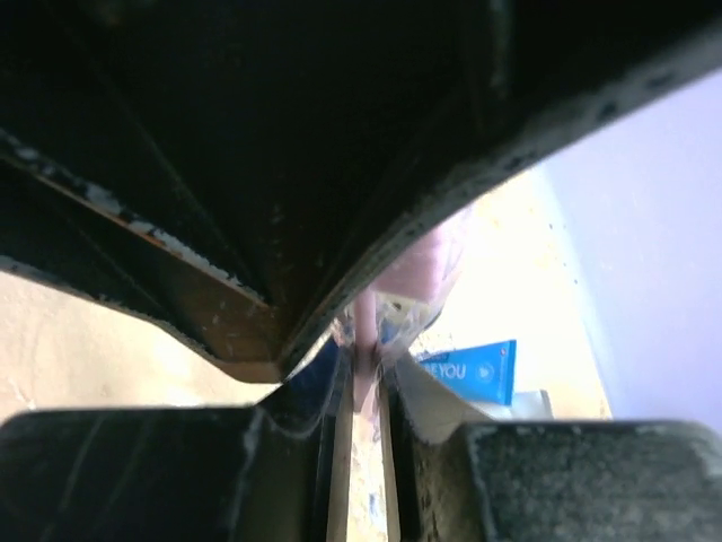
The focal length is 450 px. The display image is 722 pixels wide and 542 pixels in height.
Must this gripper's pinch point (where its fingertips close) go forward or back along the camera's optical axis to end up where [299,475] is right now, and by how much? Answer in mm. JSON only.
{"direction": "back", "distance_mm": 97}

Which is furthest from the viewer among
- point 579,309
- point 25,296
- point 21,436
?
point 579,309

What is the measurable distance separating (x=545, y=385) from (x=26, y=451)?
590 mm

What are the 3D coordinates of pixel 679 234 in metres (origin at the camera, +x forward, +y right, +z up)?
(0.534, 0.377, 0.053)

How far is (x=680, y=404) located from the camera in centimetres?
59.0

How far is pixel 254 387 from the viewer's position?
35.6cm

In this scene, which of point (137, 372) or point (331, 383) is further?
point (137, 372)

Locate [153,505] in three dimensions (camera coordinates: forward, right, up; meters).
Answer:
(0.030, -0.015, -0.015)

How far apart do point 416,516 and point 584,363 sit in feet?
2.037

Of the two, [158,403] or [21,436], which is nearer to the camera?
[21,436]

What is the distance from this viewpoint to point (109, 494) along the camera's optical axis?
0.099 ft

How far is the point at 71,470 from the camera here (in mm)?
31

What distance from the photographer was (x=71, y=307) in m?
0.297

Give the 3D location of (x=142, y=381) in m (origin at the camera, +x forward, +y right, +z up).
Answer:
(0.313, -0.161, -0.073)

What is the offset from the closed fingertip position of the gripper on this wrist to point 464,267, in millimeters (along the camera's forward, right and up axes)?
(362, 110, 30)

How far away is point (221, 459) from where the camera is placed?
34mm

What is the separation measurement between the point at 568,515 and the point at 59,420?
3.8 cm

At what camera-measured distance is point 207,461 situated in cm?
3.2

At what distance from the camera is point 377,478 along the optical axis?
0.400 m

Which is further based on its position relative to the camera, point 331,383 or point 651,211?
point 651,211

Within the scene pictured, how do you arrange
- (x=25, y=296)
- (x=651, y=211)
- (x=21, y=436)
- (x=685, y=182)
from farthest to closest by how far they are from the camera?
(x=651, y=211) > (x=685, y=182) > (x=25, y=296) > (x=21, y=436)

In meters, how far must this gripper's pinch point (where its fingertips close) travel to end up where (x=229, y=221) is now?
0.077

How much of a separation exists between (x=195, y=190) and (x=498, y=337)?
488mm

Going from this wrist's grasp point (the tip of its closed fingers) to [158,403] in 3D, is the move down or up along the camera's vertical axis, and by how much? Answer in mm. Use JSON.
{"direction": "down", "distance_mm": 72}

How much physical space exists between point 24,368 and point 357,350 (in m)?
0.275

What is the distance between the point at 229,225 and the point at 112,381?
0.915 ft

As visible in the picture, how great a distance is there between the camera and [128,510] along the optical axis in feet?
0.097
